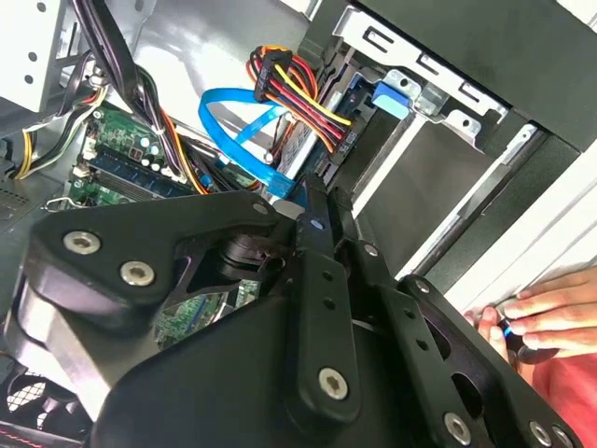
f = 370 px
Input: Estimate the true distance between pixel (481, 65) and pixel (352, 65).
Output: 6.5cm.
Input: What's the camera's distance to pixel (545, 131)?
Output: 16.1cm.
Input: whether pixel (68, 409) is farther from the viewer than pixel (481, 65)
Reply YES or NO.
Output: YES.
